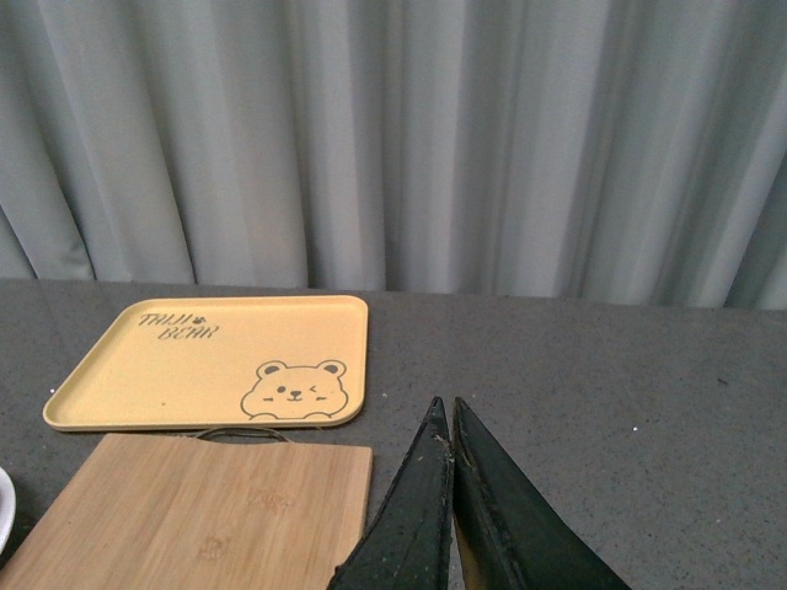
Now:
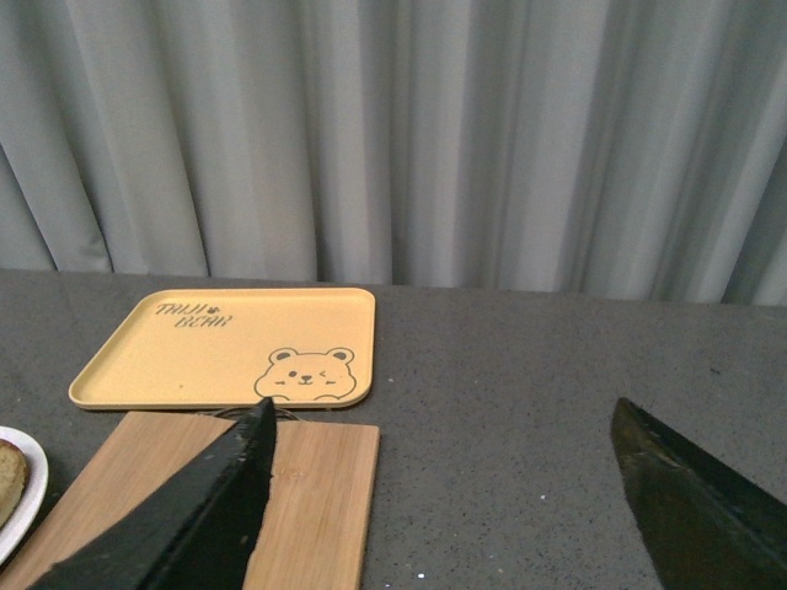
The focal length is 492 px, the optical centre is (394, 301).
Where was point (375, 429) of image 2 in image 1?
[368, 450]
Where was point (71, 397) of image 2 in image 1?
[46, 418]
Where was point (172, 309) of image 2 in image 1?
[156, 319]
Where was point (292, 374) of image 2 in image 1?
[280, 389]
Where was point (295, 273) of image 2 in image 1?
[285, 279]
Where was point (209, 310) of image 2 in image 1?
[195, 320]
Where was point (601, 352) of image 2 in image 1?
[604, 361]
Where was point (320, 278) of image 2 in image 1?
[311, 284]
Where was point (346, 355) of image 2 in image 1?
[337, 368]
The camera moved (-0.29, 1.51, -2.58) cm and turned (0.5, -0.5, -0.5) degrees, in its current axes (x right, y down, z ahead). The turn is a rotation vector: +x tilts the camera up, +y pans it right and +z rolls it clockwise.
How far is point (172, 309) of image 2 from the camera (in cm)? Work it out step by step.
Same point in image 1: (156, 319)
Lens distortion: small
With the camera's turn undone = (156, 319) rotated by (-0.5, 0.5, 0.5) degrees = (161, 321)
Shift in y = 321 - 309 = 12 px
Pixels from centre = 321 - 301 = 20 px
Depth = (focal length · move down - pixels from centre · move ahead) / shift = (492 · 1.51 - 20 · (-2.58)) / 12 = (742.92 - (-51.6)) / 12 = 794.52 / 12 = 66.2 cm
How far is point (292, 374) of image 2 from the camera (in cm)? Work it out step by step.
Same point in image 1: (280, 389)
Lens distortion: small
With the camera's turn undone = (280, 389) rotated by (-0.5, 0.5, 0.5) degrees = (284, 392)
Shift in y = 392 - 374 = 18 px
Pixels from centre = 392 - 301 = 91 px
Depth = (focal length · move down - pixels from centre · move ahead) / shift = (492 · 1.51 - 91 · (-2.58)) / 18 = (742.92 - (-234.78)) / 18 = 977.7 / 18 = 54.3 cm
